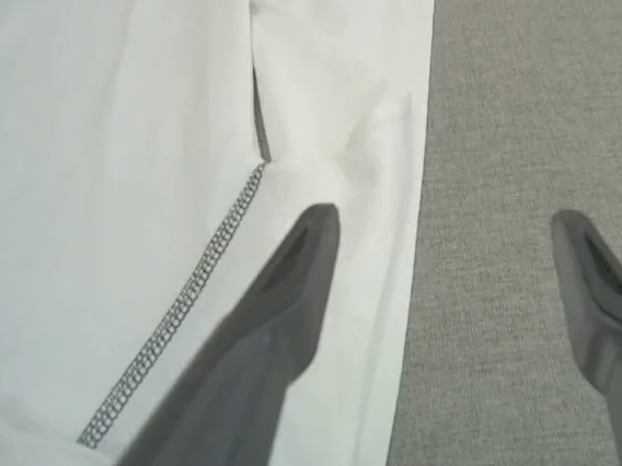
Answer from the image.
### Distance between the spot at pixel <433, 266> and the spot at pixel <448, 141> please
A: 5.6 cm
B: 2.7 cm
A

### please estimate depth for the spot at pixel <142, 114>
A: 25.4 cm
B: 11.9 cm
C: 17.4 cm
A

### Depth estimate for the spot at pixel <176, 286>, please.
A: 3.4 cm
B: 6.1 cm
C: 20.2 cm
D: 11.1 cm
C

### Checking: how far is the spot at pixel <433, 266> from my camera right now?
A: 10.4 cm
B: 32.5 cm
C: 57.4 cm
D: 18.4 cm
D

